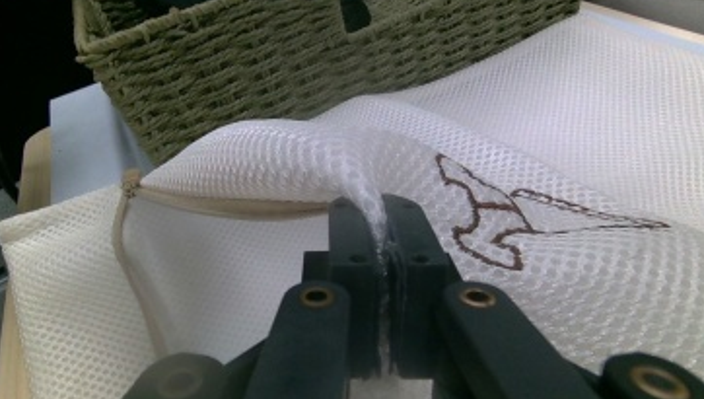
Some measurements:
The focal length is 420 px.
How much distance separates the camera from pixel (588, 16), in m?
0.358 metres from the camera.
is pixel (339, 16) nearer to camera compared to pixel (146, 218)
Nope.
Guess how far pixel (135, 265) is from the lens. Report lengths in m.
It's 0.224 metres away.
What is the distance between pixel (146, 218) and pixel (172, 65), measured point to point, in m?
approx 0.089 metres
